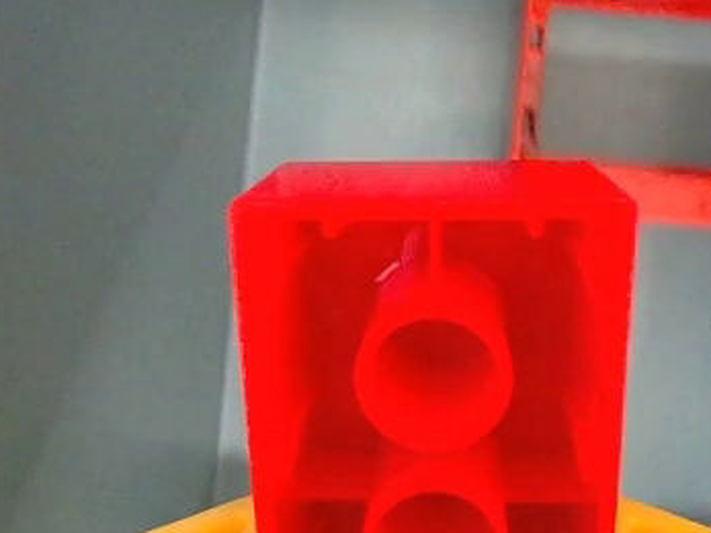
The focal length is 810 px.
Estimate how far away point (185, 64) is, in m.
0.145
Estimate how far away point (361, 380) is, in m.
0.064
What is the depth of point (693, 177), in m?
0.166
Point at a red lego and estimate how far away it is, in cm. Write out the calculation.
Pixel: (435, 310)
Edges: (251, 446), (619, 446)
Size in pixels = 619 − 251 = 368 px
Actual size ≈ 3.0 cm
Depth = focal length × actual size ÷ size in pixels = 810 × 3.0 ÷ 368 = 6.6 cm
